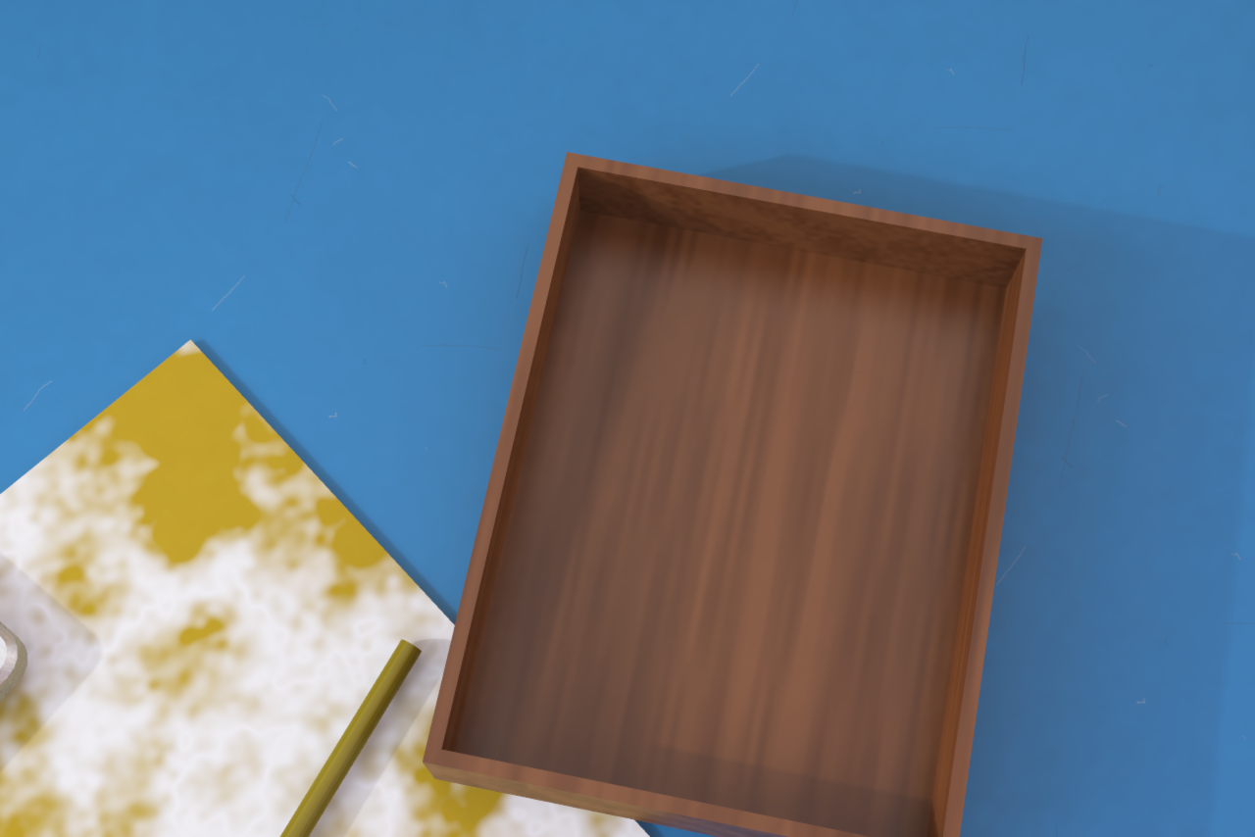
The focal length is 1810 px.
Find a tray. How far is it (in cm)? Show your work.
Location: (742, 513)
Endpoints: (493, 467), (997, 558)
Span in the image = √((997 − 493)² + (558 − 467)²) = 512 px
Physical span ≈ 12.4 cm
Distance = focal length × physical span / span in the image = 1810 × 12.4 / 512 = 43.8 cm
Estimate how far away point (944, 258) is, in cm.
47.7
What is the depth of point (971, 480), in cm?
46.9
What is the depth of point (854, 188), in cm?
50.2
